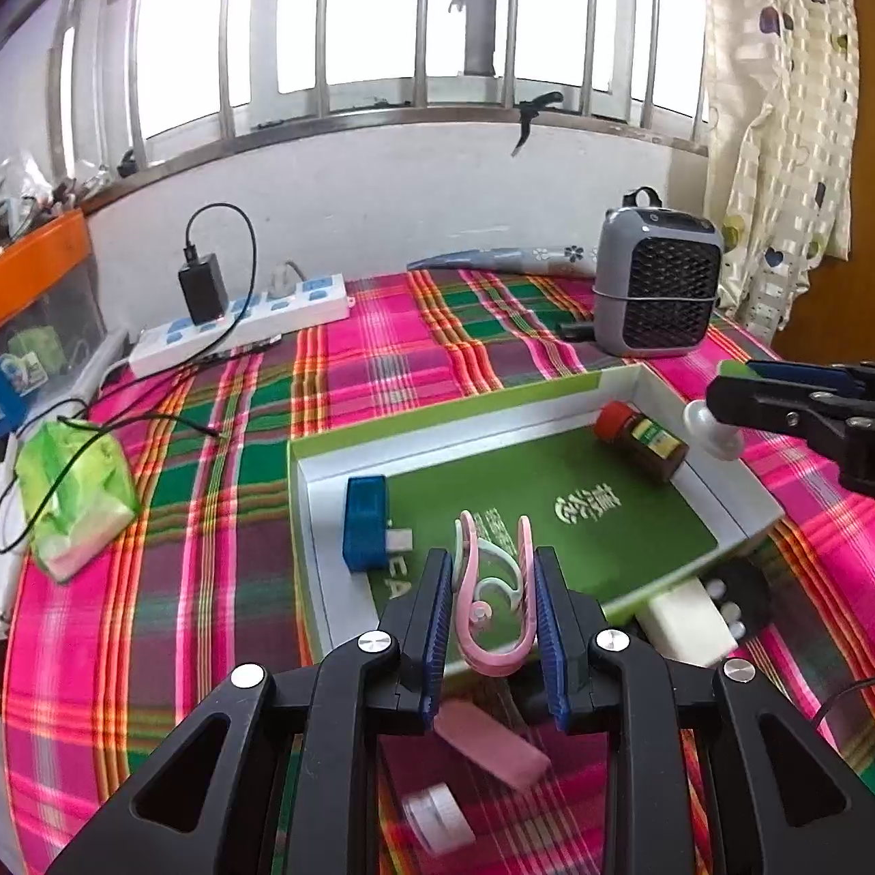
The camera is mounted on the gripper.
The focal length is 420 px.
(1) The brown bottle @ (641, 446) is how far from the white charger @ (689, 618)?
Solution: 0.109 m.
(2) If you stretched a string from the plaid worktop @ (215, 480) straight to the pink clip @ (481, 610), how long would it be?
Solution: 0.221 m.
(3) Based on this photo, what's the distance between the green tray @ (324, 534) and the blue adapter @ (365, 524)?
Solution: 0.031 m.
(4) Find the true width of the brown bottle.
Solution: 0.026 m.
